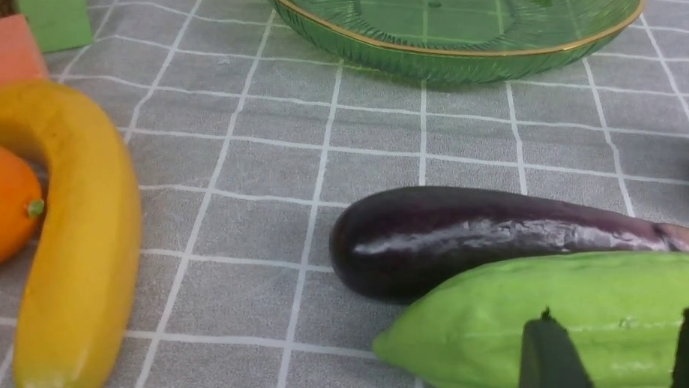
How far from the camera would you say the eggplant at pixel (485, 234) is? 23.8 centimetres.
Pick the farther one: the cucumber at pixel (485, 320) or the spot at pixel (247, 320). The spot at pixel (247, 320).
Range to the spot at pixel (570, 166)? 33.6 centimetres.
